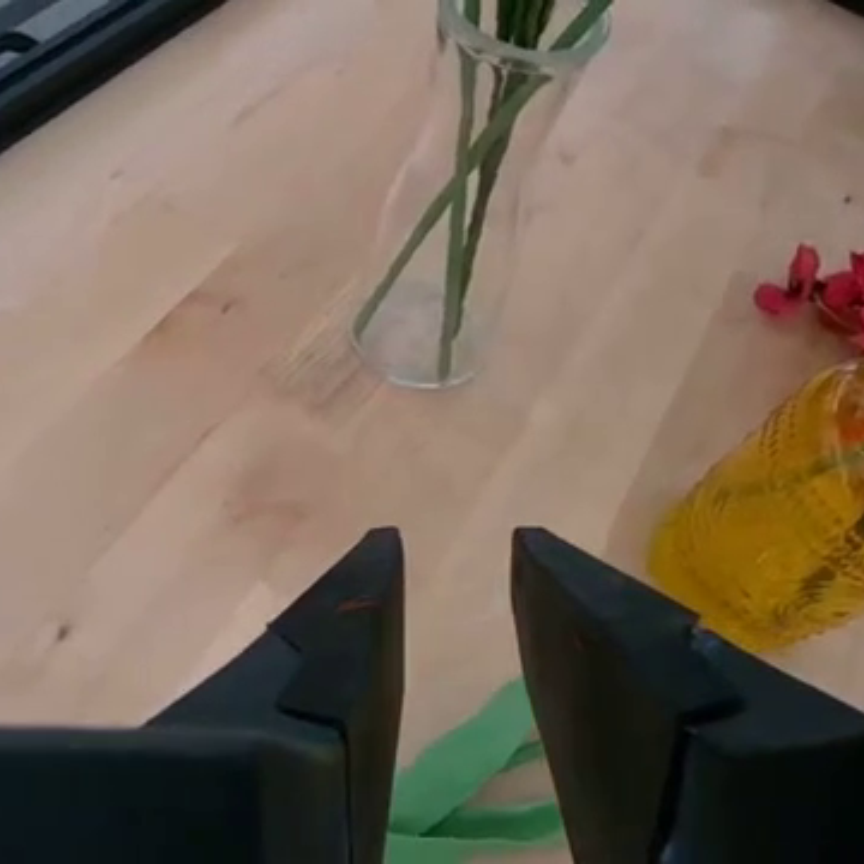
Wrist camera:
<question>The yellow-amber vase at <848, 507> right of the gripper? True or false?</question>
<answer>True.</answer>
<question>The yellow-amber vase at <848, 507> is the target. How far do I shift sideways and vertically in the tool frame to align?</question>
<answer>Right 0.115 m; down 0.033 m.</answer>
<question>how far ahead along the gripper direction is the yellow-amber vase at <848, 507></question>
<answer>0.094 m.</answer>
